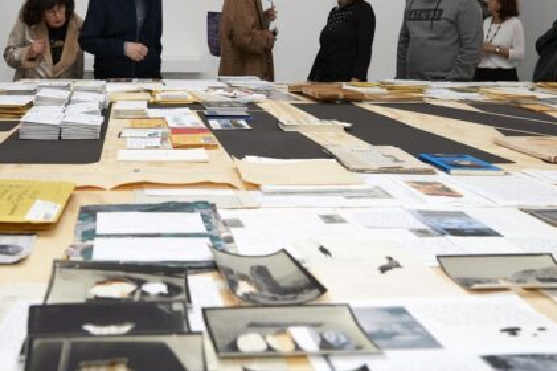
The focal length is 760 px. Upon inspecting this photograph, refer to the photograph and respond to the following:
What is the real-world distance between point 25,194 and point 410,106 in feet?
5.95

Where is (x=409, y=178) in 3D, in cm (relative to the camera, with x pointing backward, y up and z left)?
(-162, 2, -28)

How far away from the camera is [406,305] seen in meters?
0.94

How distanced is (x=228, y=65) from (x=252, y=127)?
197 cm

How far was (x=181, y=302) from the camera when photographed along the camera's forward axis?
89 cm

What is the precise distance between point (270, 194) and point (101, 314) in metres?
0.66

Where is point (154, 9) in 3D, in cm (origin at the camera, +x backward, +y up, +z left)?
(-381, 89, 64)

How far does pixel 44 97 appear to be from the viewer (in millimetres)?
2587

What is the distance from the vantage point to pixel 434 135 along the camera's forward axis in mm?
2188

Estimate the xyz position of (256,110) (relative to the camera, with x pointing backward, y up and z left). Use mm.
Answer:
(-2620, 260, 78)

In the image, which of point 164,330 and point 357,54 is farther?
point 357,54

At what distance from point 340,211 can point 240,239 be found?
0.25m

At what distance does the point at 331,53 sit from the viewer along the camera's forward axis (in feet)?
13.6

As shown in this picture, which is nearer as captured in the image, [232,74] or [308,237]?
[308,237]

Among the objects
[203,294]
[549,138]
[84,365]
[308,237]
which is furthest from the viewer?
[549,138]

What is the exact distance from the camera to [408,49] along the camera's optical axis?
4.30 m

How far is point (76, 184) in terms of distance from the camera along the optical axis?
1.45 meters

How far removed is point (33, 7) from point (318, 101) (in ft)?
5.43

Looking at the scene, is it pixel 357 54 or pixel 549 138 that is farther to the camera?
pixel 357 54

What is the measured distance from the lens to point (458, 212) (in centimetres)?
135

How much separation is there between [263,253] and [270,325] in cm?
27

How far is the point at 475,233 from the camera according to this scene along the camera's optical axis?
1.23 metres

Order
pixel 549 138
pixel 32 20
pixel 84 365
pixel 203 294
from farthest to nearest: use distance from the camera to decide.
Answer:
1. pixel 32 20
2. pixel 549 138
3. pixel 203 294
4. pixel 84 365
